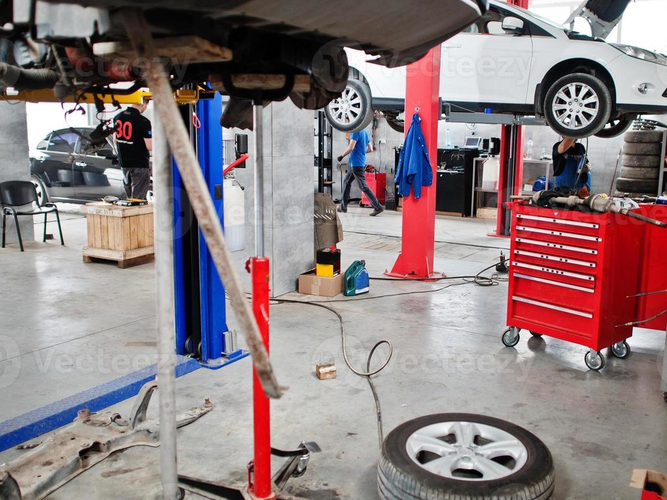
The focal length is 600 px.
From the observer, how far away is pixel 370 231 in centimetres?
925

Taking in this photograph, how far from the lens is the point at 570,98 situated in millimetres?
5620

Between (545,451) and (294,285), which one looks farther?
(294,285)

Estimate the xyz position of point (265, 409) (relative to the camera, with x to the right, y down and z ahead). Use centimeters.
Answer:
(-23, 54, 209)

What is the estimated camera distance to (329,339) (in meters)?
4.24

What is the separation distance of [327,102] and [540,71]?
3.98 m

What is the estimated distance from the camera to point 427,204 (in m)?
5.96

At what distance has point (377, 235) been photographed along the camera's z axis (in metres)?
8.89

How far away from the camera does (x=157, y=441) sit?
280 centimetres

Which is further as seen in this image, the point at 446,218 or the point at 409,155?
the point at 446,218

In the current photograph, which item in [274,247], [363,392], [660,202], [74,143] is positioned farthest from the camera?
[74,143]

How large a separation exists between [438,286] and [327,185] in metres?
3.51

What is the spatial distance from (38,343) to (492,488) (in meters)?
3.26

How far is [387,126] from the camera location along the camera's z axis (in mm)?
13276

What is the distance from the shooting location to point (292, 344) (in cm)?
413

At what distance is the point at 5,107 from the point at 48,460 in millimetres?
6212

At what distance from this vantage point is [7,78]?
267 cm

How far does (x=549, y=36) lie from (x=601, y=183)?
5.97 metres

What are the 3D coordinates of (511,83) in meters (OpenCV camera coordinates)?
(1.80, -1.68, 5.92)

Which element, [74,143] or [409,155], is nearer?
[409,155]

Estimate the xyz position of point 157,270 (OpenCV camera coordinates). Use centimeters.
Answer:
(-40, 5, 144)

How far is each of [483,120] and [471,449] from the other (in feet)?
19.7

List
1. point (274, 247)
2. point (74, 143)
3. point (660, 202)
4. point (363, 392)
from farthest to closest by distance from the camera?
point (74, 143) > point (274, 247) > point (660, 202) > point (363, 392)
